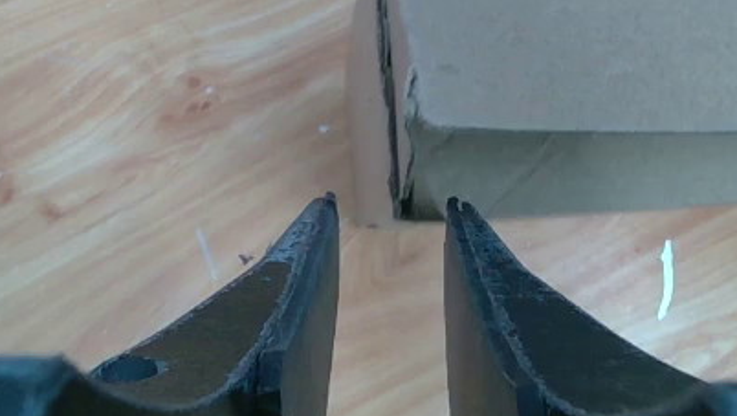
Q1. Answer this for the image: the point at (x=433, y=107) closer to the camera than the point at (x=341, y=330)?
A1. Yes

Q2. distance from the point at (x=4, y=277) to the point at (x=433, y=107) (cm)? Round it. Answer in a sentence.
A2. I get 25 cm.

Q3. what depth is the point at (x=318, y=131) at
(in cm) Round it. Tell me briefly.
A3. Looks like 34 cm.

Q4. Find the depth of the point at (x=57, y=99). (in cm) Round it. Answer in a sentence.
A4. It's about 33 cm away.

Q5. Tell me the distance from the viewpoint to the point at (x=587, y=255). (in cm) Round it. Answer in a sentence.
A5. The point at (x=587, y=255) sits about 34 cm away.

Q6. distance from camera to the point at (x=235, y=83) (cm)? Round it. Tell me briefly.
A6. Somewhere near 34 cm.

Q7. What's the distance to the point at (x=4, y=277) from the camera position (cm)? Round it. Tell me briefly.
A7. Maybe 33 cm.

